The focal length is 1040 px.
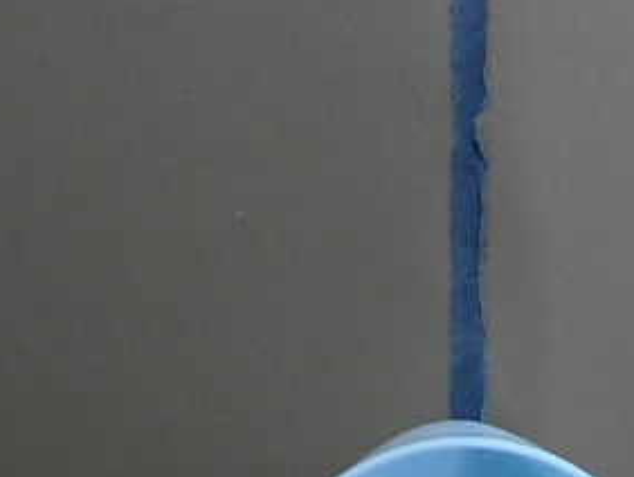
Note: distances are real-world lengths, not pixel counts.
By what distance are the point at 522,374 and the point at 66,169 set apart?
0.420 ft

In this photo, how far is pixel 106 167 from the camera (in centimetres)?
27.4

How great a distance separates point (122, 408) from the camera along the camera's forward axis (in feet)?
0.896

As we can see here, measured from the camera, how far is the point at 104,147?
27.4 cm

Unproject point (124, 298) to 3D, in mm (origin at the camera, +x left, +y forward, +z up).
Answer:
(48, 273, -15)

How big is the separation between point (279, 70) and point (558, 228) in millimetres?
82

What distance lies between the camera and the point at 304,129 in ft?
0.881

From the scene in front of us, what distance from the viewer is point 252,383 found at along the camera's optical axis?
0.269 m

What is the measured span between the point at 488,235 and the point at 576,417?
0.051 metres

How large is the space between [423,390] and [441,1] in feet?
0.328

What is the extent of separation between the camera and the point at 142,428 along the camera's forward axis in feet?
0.894

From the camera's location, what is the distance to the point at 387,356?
265 millimetres

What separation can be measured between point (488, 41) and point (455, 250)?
55 millimetres

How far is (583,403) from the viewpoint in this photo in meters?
0.259

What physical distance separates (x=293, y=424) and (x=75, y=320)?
0.061 metres

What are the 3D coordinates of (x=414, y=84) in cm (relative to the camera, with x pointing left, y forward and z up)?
(-2.5, 26.5, 4.0)

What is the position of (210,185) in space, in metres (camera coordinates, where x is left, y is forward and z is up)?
(0.027, 0.271, 0.014)

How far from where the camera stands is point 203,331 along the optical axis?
271 millimetres
